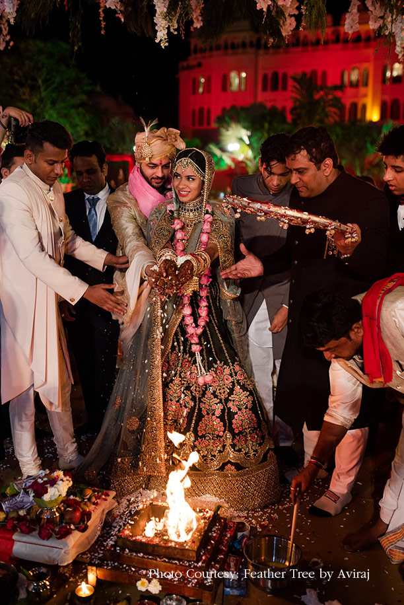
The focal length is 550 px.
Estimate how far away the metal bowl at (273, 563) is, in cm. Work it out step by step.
Edges: (243, 553), (301, 553)
Real size ≈ 30.4 cm
Size in the image = 301 - 243 = 58 px
Depth = focal length · real size / size in the image = 550 · 30.4 / 58 = 288.3 cm
